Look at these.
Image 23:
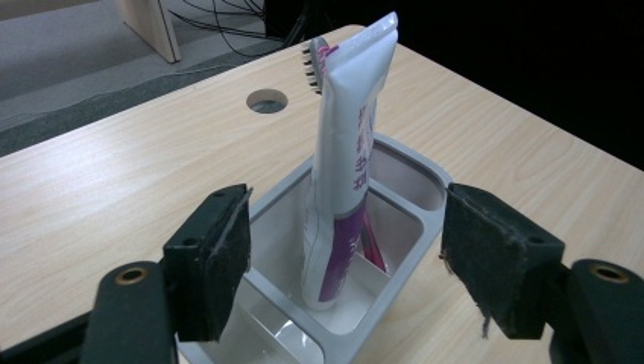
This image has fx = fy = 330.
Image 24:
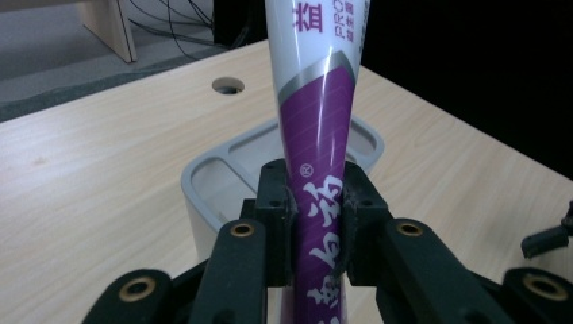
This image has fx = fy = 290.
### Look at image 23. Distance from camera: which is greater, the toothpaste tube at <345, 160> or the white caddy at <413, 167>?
the white caddy

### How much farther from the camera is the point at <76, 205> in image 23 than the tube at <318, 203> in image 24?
200 millimeters

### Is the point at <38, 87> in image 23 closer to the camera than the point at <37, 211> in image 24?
nope

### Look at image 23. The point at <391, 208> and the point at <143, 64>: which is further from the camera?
the point at <143, 64>

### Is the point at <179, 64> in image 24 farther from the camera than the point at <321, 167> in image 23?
yep

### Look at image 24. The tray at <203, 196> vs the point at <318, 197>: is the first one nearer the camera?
nope

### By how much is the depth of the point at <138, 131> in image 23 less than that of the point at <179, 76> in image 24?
99 millimeters

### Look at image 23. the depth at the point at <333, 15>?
roughly 1253 millimeters

